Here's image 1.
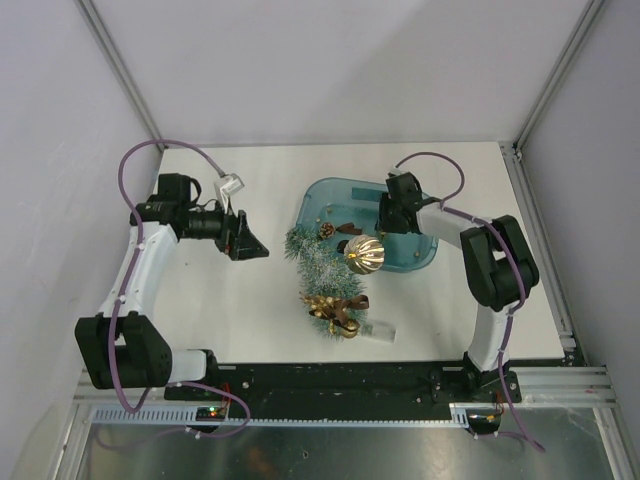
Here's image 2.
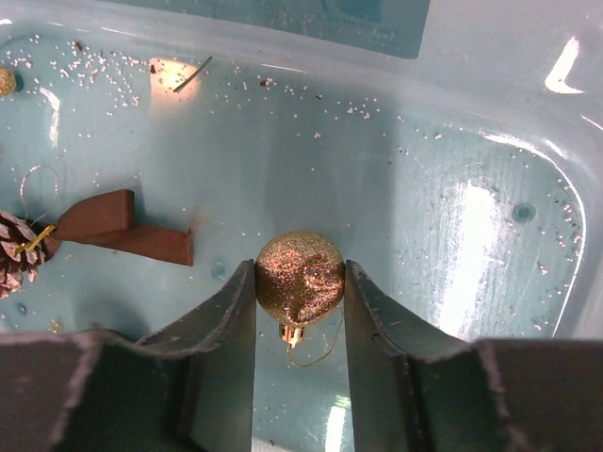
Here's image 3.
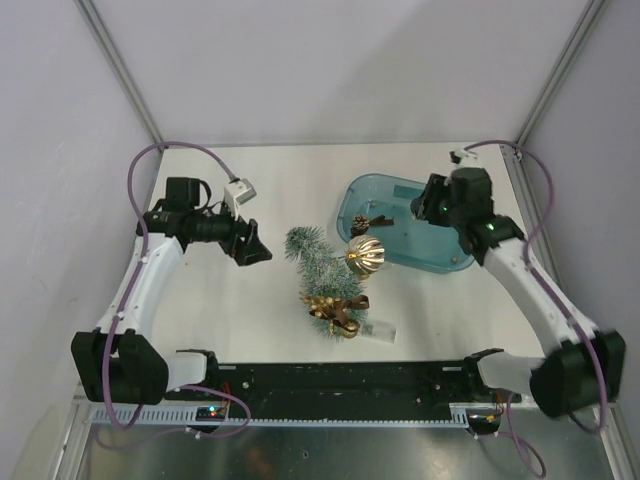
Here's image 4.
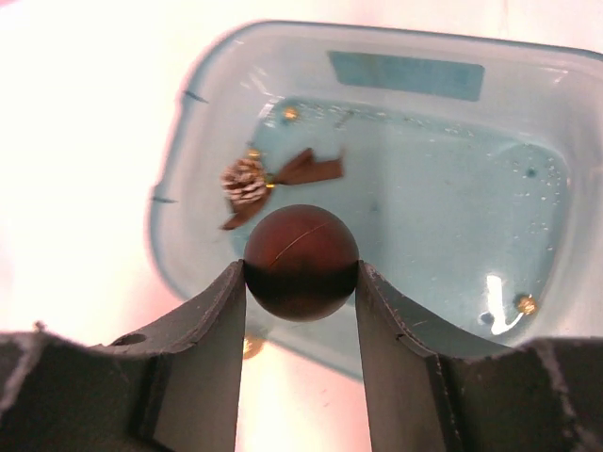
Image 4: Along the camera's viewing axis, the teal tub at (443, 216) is 13 inches out.
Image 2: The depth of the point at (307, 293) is 5 inches.
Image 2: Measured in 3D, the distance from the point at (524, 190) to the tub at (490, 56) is 2 inches.
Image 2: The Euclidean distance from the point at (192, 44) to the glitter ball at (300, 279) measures 4 inches.
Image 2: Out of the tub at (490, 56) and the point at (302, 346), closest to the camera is the tub at (490, 56).
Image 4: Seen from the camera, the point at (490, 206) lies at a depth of 12 inches.
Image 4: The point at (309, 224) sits 5 inches from the camera.
